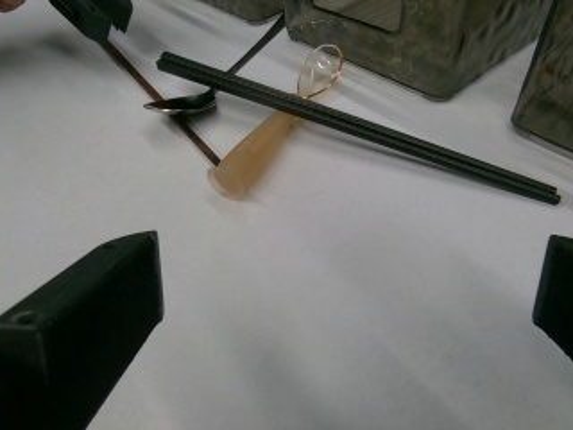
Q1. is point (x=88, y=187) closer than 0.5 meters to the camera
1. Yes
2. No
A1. 1

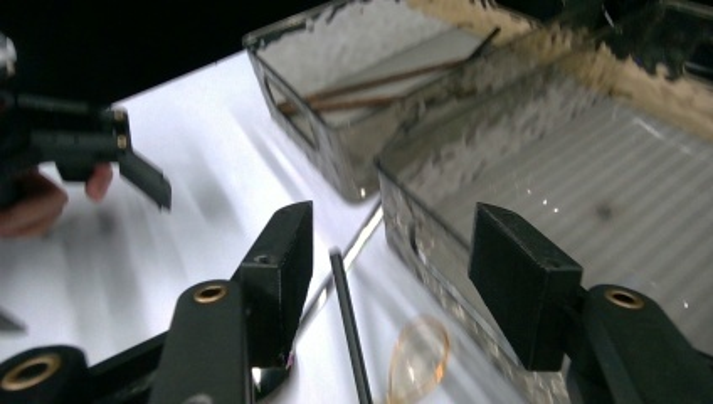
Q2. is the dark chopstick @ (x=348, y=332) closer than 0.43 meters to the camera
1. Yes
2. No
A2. 1

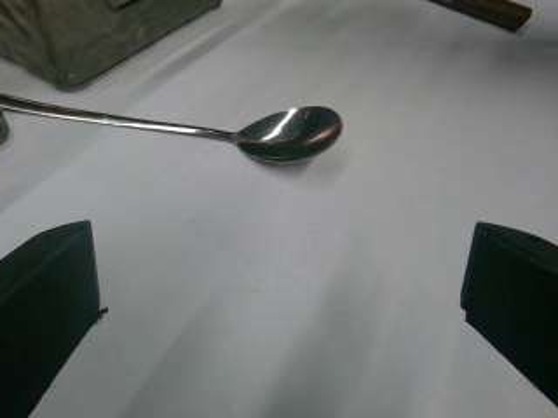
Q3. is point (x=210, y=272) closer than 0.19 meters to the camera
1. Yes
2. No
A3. 1

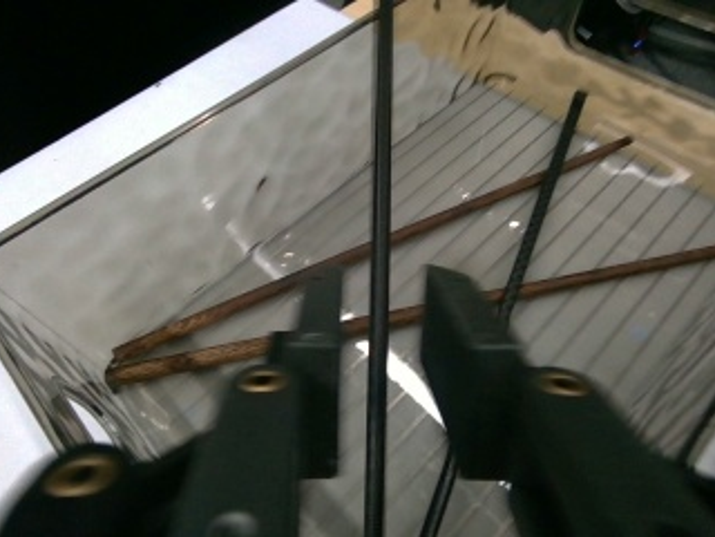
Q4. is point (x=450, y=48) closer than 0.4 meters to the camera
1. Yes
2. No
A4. 1

